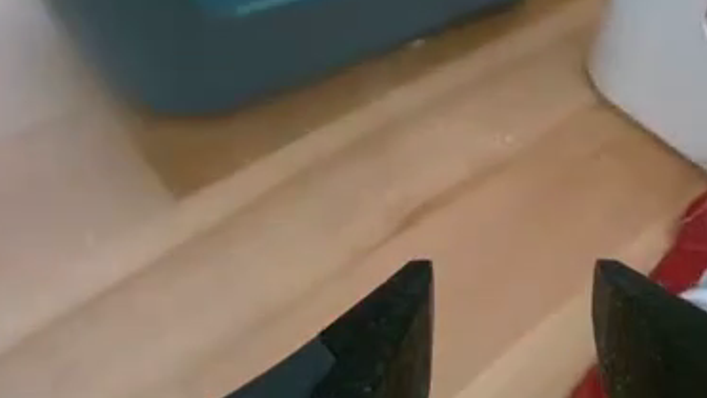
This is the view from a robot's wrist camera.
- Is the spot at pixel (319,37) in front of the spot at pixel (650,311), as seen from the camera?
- no
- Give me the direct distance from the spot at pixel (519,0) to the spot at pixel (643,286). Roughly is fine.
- 19 cm
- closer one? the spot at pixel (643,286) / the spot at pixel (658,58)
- the spot at pixel (643,286)
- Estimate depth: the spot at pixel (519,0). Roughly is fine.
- 25 cm
